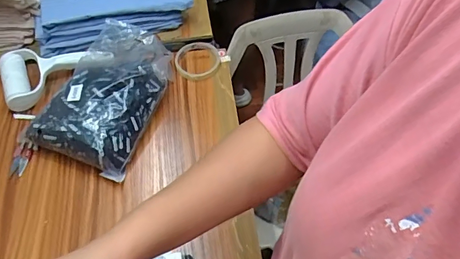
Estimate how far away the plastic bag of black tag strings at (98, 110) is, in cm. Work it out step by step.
Opposite edges: (136, 26), (74, 158)
Actual span ≈ 24.5 cm
Span in pixels = √((136 - 74)² + (158 - 26)²) = 146 px
Focal length ≈ 400 px
Distance = focal length × actual span / span in pixels = 400 × 24.5 / 146 = 67.1 cm
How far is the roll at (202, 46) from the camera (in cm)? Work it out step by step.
Opposite edges: (174, 61), (221, 61)
Actual span ≈ 8.7 cm
Span in pixels = 221 - 174 = 47 px
Distance = focal length × actual span / span in pixels = 400 × 8.7 / 47 = 74.0 cm
